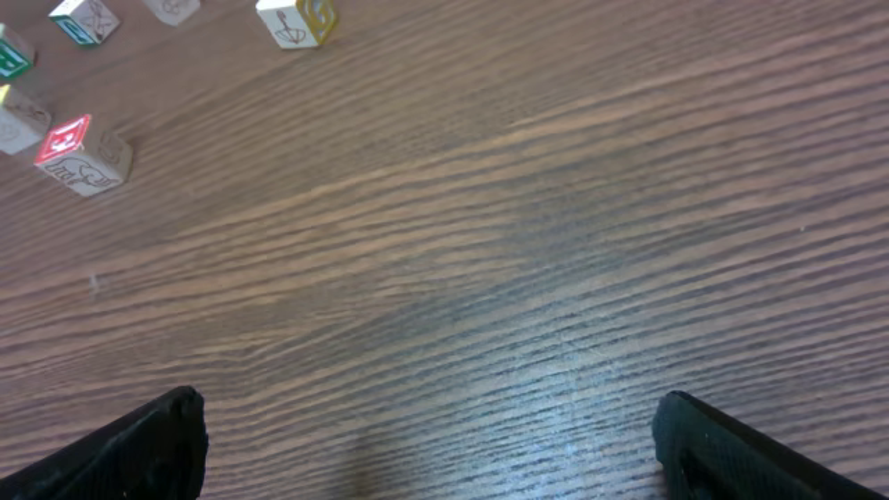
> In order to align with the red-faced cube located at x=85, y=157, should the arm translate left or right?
left
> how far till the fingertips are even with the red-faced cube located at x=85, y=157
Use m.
0.169
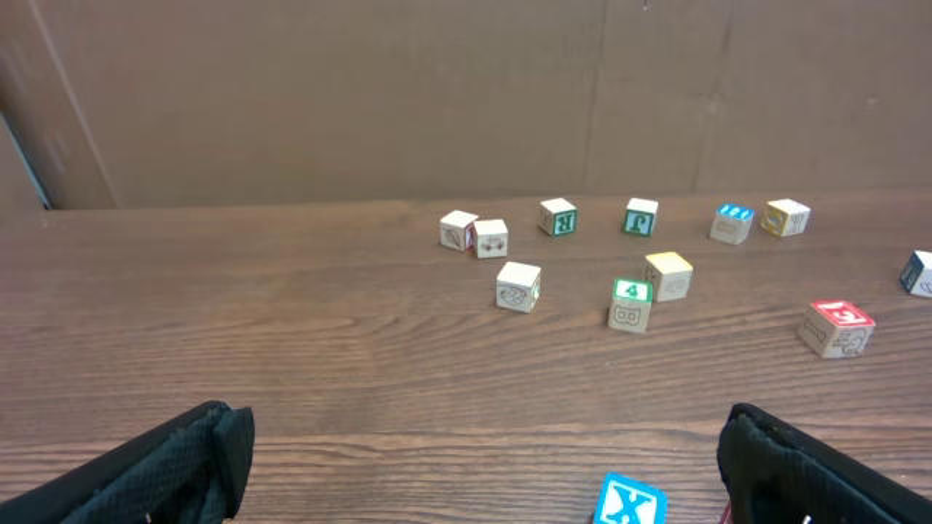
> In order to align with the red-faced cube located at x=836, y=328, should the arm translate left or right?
right
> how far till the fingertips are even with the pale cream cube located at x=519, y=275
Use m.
0.281
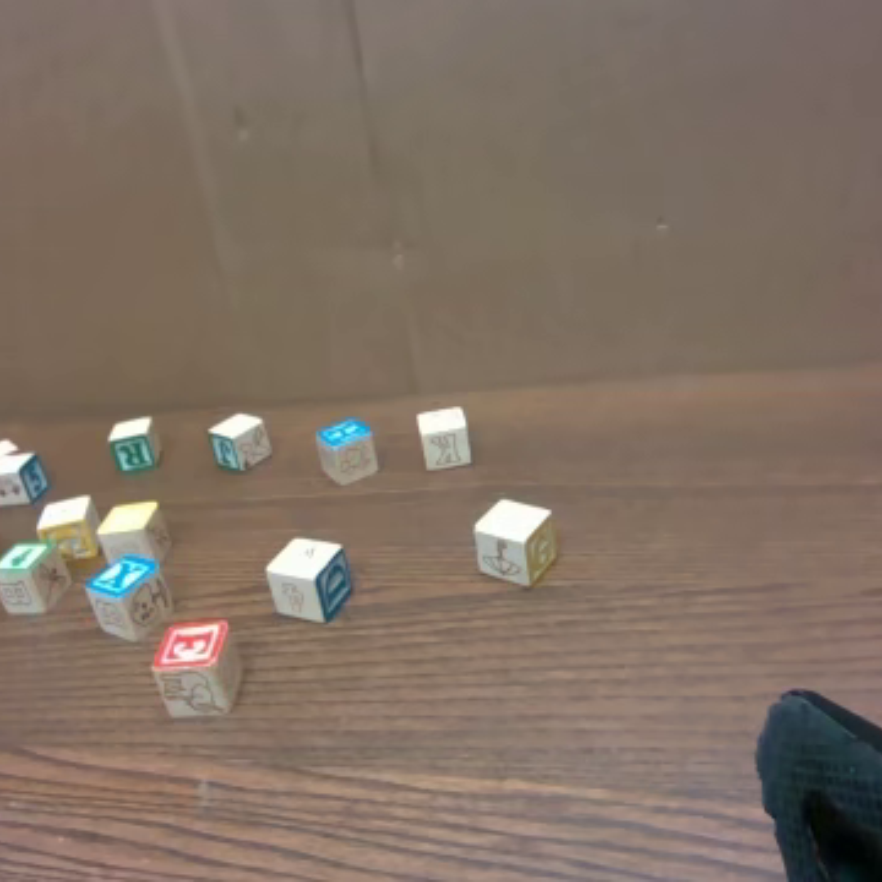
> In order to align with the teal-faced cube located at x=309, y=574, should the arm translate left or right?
left
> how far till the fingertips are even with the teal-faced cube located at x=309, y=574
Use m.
0.260
